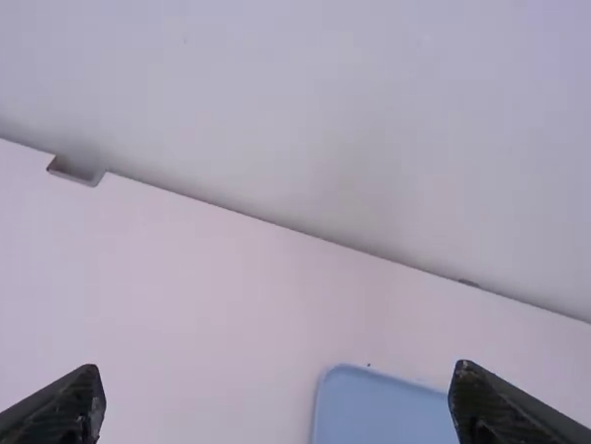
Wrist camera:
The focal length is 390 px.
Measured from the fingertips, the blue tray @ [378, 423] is 371 millimetres away.
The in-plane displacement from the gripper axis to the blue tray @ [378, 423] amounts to 108 millimetres to the right and 281 millimetres down.
